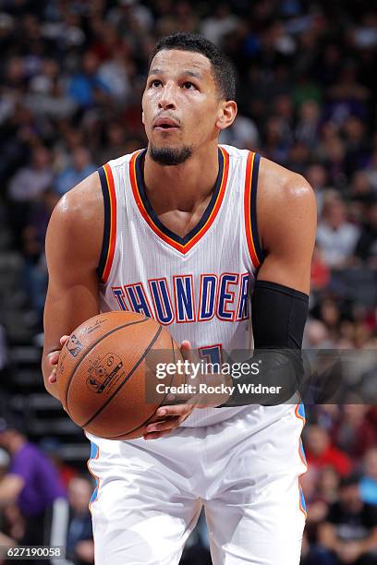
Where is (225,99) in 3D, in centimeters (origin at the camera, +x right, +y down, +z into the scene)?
(16, -78, 786)

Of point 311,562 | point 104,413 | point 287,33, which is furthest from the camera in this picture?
point 287,33

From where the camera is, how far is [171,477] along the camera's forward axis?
24.6 ft

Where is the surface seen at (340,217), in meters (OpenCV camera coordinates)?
(1.66, -0.71, 20.20)

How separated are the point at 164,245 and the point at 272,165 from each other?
1.99 feet

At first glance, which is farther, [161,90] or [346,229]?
[346,229]

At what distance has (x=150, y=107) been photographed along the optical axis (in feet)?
24.2

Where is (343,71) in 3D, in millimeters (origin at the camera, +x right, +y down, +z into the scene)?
(2097, -2860, 25031)

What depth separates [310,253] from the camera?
763cm

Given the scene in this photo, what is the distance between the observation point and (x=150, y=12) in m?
26.2

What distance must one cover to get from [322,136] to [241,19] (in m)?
4.27

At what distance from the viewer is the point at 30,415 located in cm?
1825

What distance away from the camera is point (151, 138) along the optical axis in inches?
289

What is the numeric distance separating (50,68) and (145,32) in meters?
2.14

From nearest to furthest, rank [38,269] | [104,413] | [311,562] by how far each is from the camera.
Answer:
[104,413] → [311,562] → [38,269]

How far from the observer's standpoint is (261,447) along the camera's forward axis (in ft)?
24.7

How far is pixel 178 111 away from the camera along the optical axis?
727 centimetres

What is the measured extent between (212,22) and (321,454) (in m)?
11.7

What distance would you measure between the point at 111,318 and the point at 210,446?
3.30 ft

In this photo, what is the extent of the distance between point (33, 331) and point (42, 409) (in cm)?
103

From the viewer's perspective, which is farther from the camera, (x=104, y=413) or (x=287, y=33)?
(x=287, y=33)

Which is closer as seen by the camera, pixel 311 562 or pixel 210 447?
pixel 210 447

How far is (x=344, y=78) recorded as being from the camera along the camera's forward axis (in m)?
25.0
